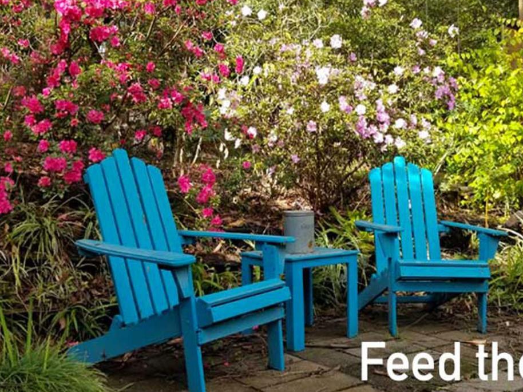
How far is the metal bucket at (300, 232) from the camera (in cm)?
352.3
